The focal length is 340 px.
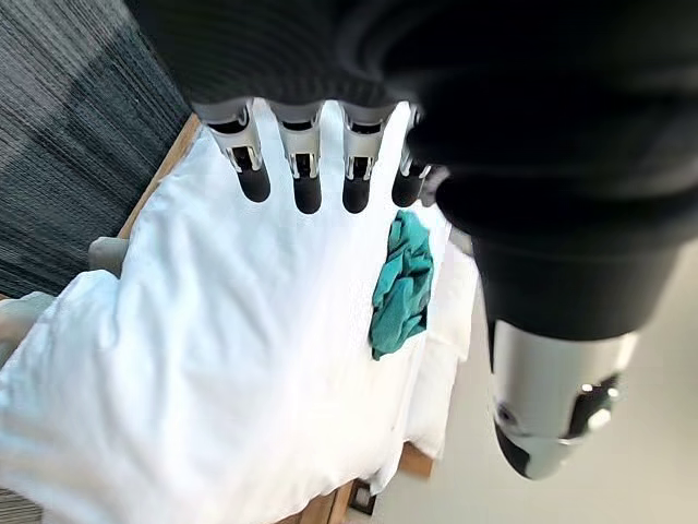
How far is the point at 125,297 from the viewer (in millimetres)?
344

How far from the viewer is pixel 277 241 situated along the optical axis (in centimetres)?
40.8

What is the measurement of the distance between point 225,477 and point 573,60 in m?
0.422

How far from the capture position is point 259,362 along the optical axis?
382 millimetres

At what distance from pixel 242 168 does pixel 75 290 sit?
0.327 m

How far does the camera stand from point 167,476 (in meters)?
0.318

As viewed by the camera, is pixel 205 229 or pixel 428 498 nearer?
pixel 205 229

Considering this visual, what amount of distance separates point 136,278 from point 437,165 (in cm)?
38.1

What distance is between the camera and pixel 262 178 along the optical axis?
16.4 cm

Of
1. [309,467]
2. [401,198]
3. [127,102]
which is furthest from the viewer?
[127,102]

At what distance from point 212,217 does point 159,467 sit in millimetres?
259

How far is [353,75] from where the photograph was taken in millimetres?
63

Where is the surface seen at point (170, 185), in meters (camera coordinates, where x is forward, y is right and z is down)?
(0.413, -0.224, -0.116)

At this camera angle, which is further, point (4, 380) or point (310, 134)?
point (4, 380)

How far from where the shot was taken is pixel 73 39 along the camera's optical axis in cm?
58.5

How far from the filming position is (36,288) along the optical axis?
634mm

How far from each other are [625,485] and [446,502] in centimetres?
55.5

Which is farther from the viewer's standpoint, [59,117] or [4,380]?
[59,117]

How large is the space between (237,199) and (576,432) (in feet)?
1.351

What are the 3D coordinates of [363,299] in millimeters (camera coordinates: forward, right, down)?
(568, 12, 30)

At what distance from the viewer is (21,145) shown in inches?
22.10

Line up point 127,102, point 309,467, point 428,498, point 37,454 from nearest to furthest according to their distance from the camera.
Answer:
point 37,454 < point 309,467 < point 127,102 < point 428,498

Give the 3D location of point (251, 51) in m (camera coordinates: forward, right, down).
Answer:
(0.063, -0.019, -0.042)
